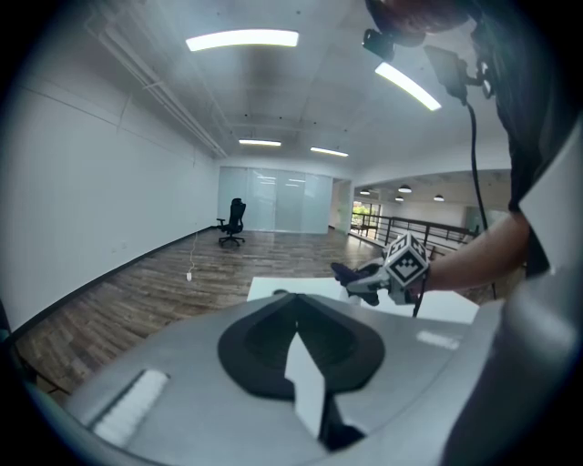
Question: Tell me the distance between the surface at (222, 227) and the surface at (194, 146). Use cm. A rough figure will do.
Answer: That's roughly 233 cm.

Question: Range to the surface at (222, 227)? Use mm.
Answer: Around 2856 mm.

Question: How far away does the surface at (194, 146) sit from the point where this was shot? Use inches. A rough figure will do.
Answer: Approximately 111 in.

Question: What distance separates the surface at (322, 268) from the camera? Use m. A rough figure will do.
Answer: About 2.29 m from the camera.

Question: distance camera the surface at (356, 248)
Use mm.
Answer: Looks like 3444 mm.

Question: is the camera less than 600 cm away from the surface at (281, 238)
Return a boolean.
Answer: True

